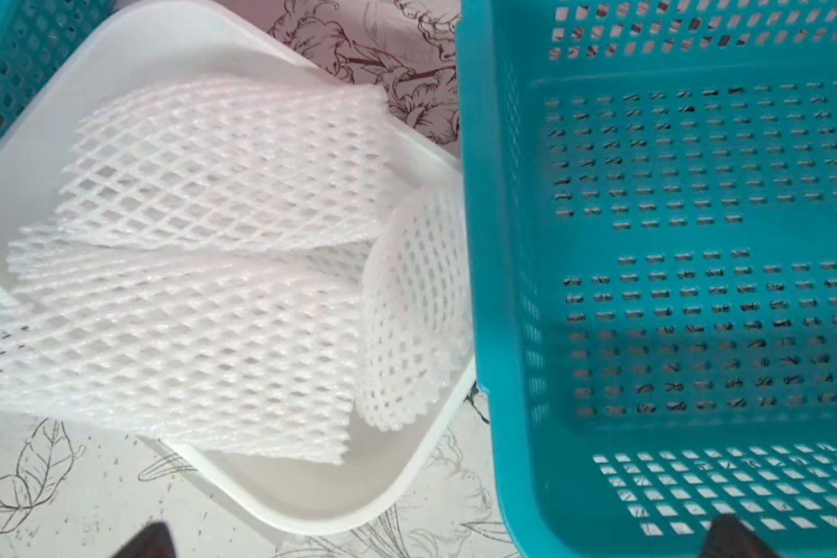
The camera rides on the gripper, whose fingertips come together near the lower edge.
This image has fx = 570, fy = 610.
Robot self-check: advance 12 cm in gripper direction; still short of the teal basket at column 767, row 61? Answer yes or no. Yes.
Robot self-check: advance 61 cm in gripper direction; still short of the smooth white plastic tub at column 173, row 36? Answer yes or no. No.
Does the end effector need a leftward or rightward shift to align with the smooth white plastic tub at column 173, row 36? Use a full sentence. From the hand's current position, the smooth white plastic tub at column 173, row 36 is to the left.
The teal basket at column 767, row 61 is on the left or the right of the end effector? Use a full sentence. Compared with the jaws, the teal basket at column 767, row 61 is off to the right.
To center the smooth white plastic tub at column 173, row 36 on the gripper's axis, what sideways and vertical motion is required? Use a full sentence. Move the gripper 14.1 cm to the left and 4.0 cm up.
